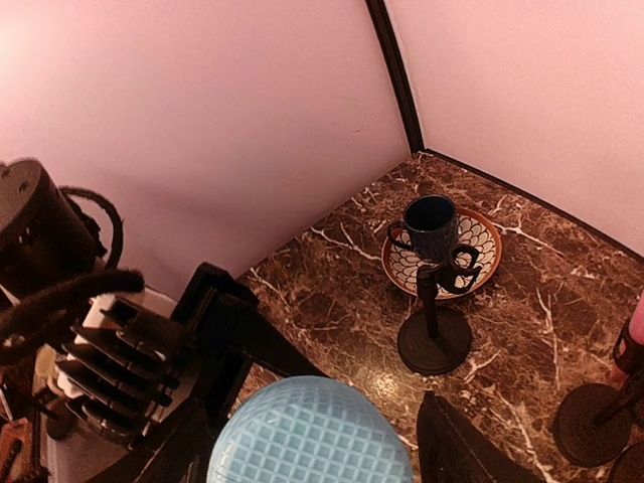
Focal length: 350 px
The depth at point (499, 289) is 49.1 centimetres.
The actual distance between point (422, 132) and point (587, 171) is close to 45.4 centimetres.
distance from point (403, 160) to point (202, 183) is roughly 52.6 centimetres
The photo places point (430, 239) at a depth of 52.1 centimetres.
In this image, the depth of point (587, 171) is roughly 45.0 centimetres.
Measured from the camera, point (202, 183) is 66.4 centimetres away.
